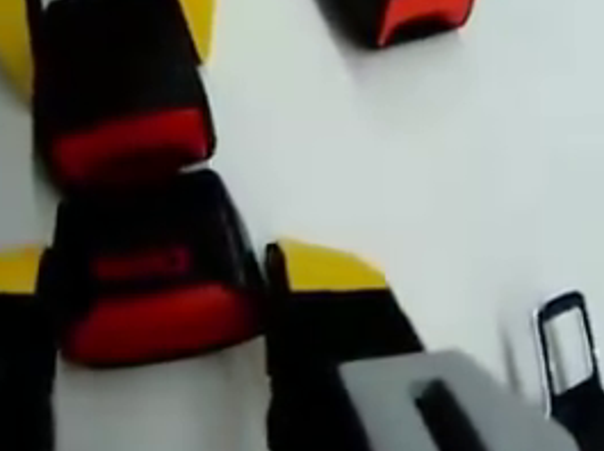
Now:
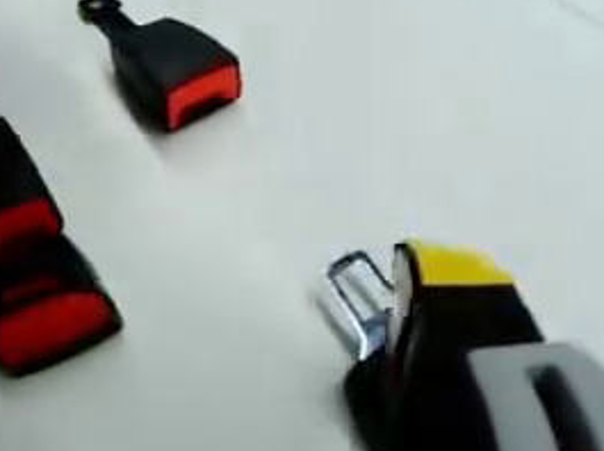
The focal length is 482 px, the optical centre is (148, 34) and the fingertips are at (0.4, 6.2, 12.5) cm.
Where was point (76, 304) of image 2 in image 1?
[209, 300]
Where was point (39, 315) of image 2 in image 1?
[155, 308]
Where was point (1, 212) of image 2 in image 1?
[126, 118]
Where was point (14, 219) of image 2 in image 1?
[145, 131]
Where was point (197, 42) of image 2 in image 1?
out of view
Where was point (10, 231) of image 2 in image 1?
[134, 144]
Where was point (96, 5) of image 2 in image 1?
out of view
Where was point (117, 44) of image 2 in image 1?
out of view
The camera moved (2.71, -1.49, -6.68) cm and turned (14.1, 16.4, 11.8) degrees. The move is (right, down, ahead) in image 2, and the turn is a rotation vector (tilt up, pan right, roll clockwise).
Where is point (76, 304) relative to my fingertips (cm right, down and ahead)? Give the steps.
Same point in image 1: (209, 300)
Lens distortion: too large to triangulate
Depth ≈ 14.9 cm
Right of the camera ≈ -2.5 cm
Down from the camera ≈ 9.5 cm
Offset = (right, down, depth) - fingertips = (-2.5, 9.5, 14.9) - (0.4, 6.2, 12.5) = (-2.9, 3.3, 2.4) cm
Between the fingers? no
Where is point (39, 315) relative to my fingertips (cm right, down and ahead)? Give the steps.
Same point in image 1: (155, 308)
Lens distortion: too large to triangulate
Depth ≈ 14.4 cm
Right of the camera ≈ -3.8 cm
Down from the camera ≈ 9.8 cm
Offset = (right, down, depth) - fingertips = (-3.8, 9.8, 14.4) - (0.4, 6.2, 12.5) = (-4.2, 3.6, 1.9) cm
Between the fingers? no
